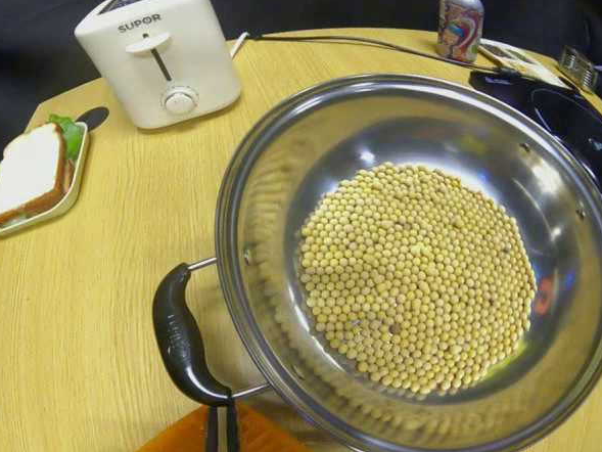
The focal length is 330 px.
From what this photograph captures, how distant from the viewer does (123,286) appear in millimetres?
220

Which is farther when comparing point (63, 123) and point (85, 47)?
point (63, 123)

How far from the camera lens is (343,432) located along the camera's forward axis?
0.114m

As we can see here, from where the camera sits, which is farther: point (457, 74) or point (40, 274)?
point (457, 74)

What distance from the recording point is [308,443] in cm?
15.9

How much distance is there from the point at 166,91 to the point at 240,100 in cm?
9.2

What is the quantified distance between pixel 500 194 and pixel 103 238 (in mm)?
341

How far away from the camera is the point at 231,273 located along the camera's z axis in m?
0.154

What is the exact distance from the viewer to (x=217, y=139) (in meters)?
0.305

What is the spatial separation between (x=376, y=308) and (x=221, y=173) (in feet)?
0.593

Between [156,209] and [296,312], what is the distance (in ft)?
0.516

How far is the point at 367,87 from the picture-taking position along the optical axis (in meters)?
0.213

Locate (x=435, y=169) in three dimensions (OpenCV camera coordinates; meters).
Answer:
(0.114, -0.056, 0.255)

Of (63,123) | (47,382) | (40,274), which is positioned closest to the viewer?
(47,382)

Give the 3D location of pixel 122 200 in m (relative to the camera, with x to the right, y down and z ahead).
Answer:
(-0.161, -0.031, 0.268)

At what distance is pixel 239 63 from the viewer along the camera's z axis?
1.301 feet

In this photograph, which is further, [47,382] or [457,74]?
[457,74]

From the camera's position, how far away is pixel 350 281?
0.214 meters

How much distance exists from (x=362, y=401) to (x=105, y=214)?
0.268 metres

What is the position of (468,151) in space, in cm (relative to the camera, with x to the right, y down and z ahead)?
(14.0, -7.3, 24.0)

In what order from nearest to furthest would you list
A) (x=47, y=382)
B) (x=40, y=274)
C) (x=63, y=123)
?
(x=47, y=382) → (x=40, y=274) → (x=63, y=123)

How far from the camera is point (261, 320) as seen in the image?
14.9 cm

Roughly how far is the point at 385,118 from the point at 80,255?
283 millimetres
